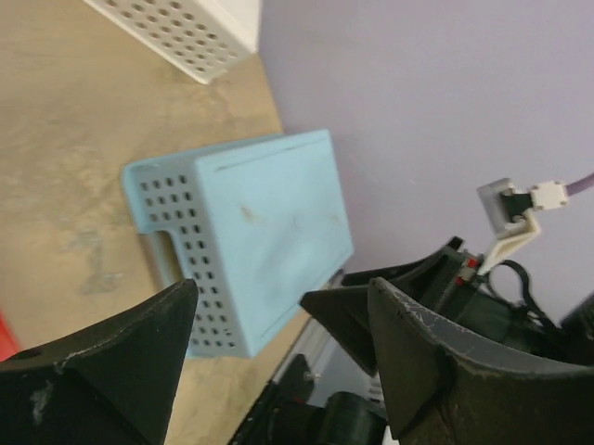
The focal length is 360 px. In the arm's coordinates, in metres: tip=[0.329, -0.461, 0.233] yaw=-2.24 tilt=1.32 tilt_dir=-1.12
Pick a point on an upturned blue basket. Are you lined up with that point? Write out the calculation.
Upturned blue basket: pixel (269, 222)
Going straight down, the gripper lands at: (27, 296)
Error right in the image ≈ 0.168 m
Error up in the image ≈ 0.078 m
Image right, in the arm's axes = (cos(yaw), sin(yaw)) = (cos(-2.24), sin(-2.24)) = (-0.620, -0.784)
Image up, in the arm's axes = (-sin(yaw), cos(yaw)) = (0.784, -0.620)
Move = error right × image right + error up × image up = 0.168 × (-0.620, -0.784) + 0.078 × (0.784, -0.620) = (-0.043, -0.180) m
New position = tip + move = (0.329, -0.461) + (-0.043, -0.180) = (0.286, -0.641) m
Length of the move = √((-0.043)² + (-0.180)²) = 0.185 m
Lined up (within 0.02 m)? 0.185 ≥ 0.02, so no
